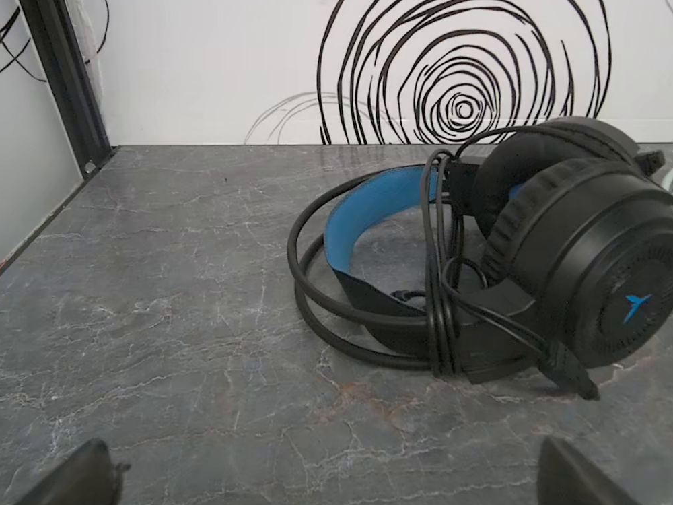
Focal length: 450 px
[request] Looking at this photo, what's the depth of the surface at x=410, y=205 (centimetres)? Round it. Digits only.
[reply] 35
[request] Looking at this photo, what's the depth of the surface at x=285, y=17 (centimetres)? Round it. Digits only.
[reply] 46
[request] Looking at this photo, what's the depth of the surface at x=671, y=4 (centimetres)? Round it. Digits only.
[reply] 43
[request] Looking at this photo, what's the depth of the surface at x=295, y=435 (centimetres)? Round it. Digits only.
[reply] 24
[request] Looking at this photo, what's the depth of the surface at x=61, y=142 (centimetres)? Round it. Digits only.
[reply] 48
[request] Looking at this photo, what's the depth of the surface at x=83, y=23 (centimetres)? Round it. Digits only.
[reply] 47
